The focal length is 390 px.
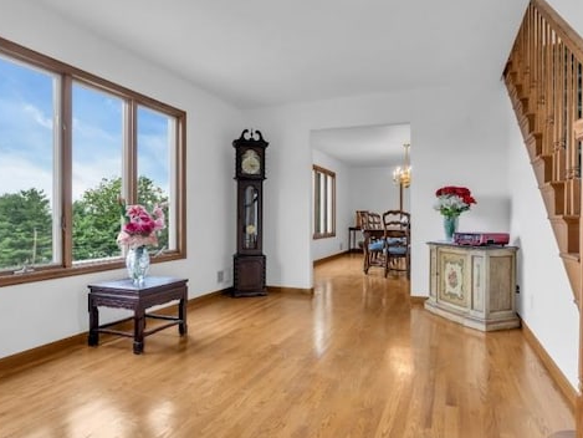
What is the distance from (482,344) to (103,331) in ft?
10.1

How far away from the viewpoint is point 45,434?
75.9 inches

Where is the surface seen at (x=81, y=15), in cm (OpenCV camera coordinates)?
(-161, -157, 315)

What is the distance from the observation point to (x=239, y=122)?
18.1 ft

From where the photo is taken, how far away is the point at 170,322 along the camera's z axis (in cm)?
384

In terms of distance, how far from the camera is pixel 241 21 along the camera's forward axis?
3.11 m

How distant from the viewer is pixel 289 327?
3.68 meters

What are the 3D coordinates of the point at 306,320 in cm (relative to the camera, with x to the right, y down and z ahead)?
(16, 101, 394)

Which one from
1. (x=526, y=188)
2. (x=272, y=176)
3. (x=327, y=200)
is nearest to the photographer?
(x=526, y=188)

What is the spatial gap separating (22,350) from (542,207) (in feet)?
12.5

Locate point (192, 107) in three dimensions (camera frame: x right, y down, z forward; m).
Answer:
(-1.14, -1.30, 4.67)

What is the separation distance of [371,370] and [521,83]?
2.89 meters

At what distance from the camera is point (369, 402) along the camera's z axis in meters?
2.14

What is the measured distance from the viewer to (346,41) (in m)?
3.41

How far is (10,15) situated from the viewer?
2.87 meters

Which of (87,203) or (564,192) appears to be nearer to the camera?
(564,192)

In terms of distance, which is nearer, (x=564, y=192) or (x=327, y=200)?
(x=564, y=192)

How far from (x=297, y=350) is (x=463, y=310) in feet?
5.71

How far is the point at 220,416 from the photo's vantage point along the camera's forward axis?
81.0 inches

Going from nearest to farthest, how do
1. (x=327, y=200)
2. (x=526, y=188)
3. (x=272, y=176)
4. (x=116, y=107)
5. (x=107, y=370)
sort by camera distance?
(x=107, y=370), (x=526, y=188), (x=116, y=107), (x=272, y=176), (x=327, y=200)

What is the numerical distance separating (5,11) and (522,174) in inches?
166

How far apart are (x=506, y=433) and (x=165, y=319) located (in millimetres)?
2737

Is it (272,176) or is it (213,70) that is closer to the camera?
(213,70)
